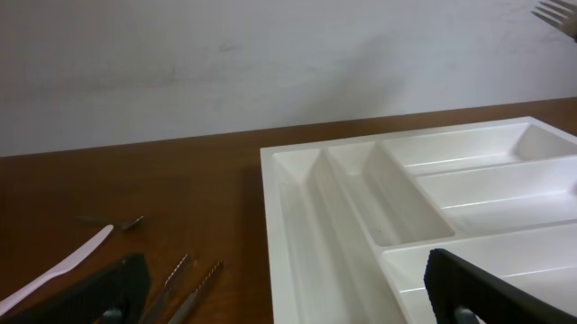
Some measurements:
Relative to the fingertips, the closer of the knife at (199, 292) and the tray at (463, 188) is the knife.
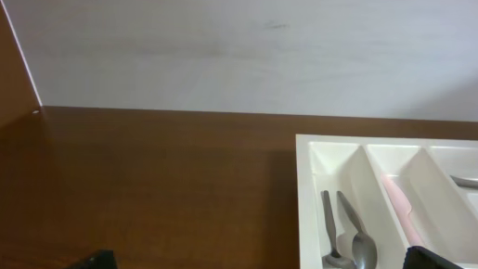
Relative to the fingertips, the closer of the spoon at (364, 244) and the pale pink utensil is the spoon.
